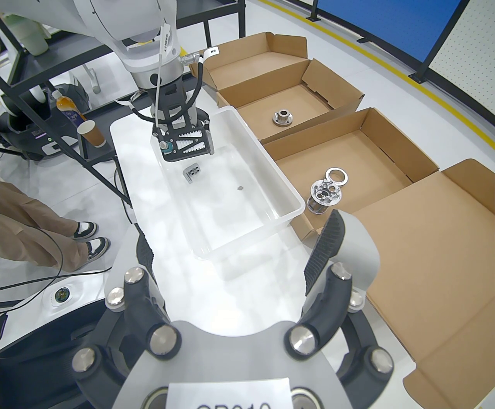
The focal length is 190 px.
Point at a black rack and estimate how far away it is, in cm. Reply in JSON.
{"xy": [58, 55], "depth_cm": 52.9}
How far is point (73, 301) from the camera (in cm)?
55.5
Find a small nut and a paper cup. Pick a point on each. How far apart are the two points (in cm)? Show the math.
Small nut: pixel (239, 188), depth ≈ 42.5 cm
Paper cup: pixel (91, 133), depth ≈ 90.2 cm
Offset across the image ≈ 82.2 cm
Depth offset = 90.2 − 42.5 = 47.7 cm
Total distance = √(offset across the image² + depth offset²) = √(82.2² + 47.7²) = 95.0 cm
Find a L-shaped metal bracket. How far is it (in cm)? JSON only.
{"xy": [192, 172], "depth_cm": 44.6}
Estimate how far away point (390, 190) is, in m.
0.407
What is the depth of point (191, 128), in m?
0.257
